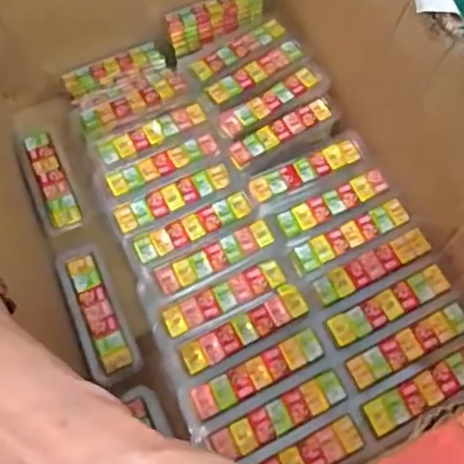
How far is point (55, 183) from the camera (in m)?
0.66
